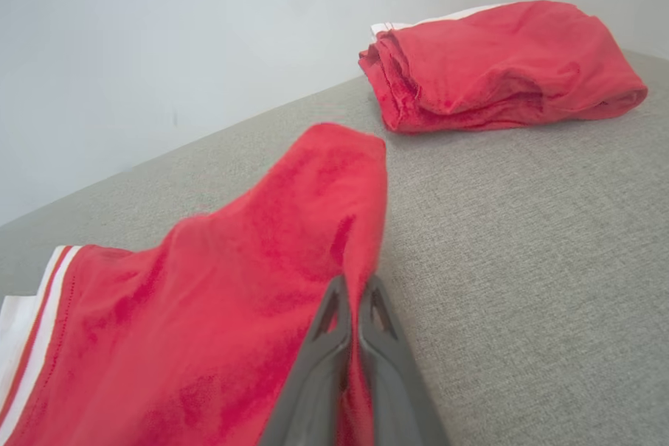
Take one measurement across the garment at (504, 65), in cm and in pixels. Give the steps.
Actual size ≈ 15.7 cm
Edges: (369, 79), (622, 54)
Size in the image = sqrt((622 - 369)^2 + (79 - 54)^2) = 254 px
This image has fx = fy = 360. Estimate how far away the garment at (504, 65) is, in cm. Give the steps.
Distance = focal length * actual size / size in the image = 360 * 15.7 / 254 = 22.3 cm
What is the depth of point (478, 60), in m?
0.237
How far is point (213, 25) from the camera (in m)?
0.498
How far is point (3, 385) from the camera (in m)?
0.161
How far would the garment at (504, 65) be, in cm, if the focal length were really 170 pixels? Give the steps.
Distance = focal length * actual size / size in the image = 170 * 15.7 / 254 = 10.5 cm
